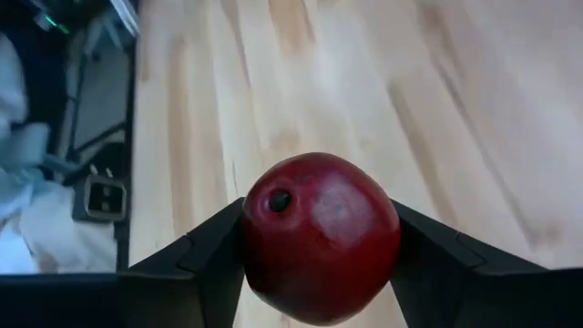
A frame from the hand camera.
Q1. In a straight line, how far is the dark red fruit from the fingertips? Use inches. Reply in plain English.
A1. That's about 1.4 in.

